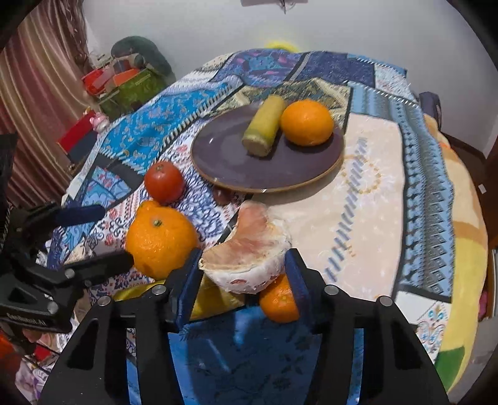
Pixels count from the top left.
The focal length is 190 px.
Question: Of the tomato and the small mandarin, which has the smaller depth? Return JSON.
Answer: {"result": "small mandarin"}

Question: Can the hand, opened 6 cm, get around the peeled pomelo segment? Return JSON.
Answer: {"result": true}

Question: I need to know which of the large orange and the peeled pomelo segment is farther from the camera. Return JSON.
Answer: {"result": "large orange"}

Question: Estimate how far from the lens the purple plate is. Answer in cm. Return JSON.
Answer: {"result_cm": 22.2}

